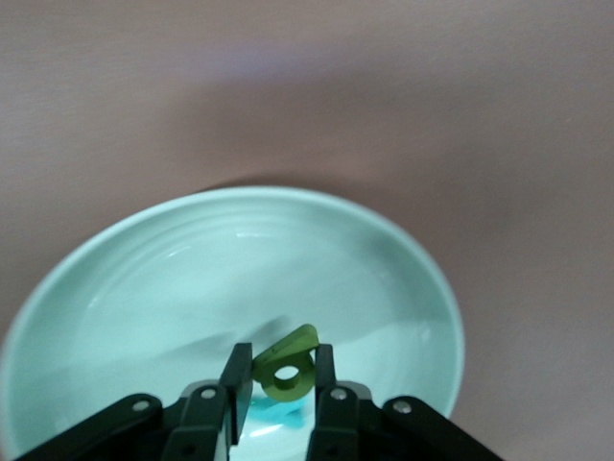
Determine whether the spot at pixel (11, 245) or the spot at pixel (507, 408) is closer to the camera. spot at pixel (11, 245)
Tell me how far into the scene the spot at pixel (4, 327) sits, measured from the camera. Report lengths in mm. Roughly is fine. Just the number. 159
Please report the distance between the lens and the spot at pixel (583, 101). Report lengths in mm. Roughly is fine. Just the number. 173
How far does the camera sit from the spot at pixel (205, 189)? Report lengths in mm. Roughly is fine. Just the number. 155
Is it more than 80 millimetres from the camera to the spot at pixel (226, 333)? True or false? true
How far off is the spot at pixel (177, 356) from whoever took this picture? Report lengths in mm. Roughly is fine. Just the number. 172
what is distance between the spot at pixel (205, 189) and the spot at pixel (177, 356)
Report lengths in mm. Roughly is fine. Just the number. 80
